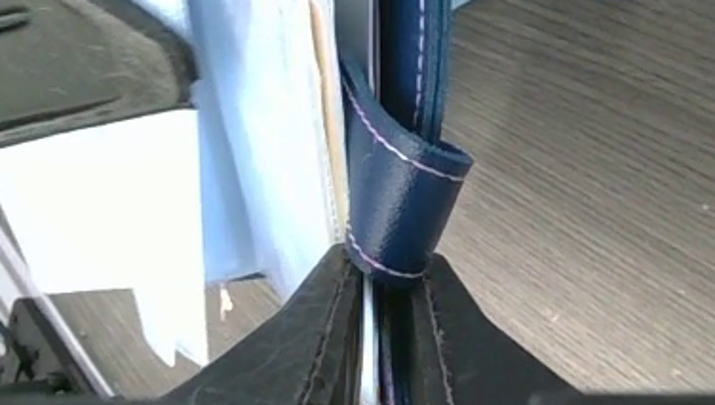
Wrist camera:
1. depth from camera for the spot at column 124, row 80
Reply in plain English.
The z-distance from the camera to the spot at column 124, row 80 is 15.9cm.
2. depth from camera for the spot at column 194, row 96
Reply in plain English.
The z-distance from the camera to the spot at column 194, row 96 is 16.2cm.
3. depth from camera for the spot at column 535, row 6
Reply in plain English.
The z-distance from the camera to the spot at column 535, row 6 is 27.7cm.
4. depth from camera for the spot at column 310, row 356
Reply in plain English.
The z-distance from the camera to the spot at column 310, row 356 is 9.5cm.
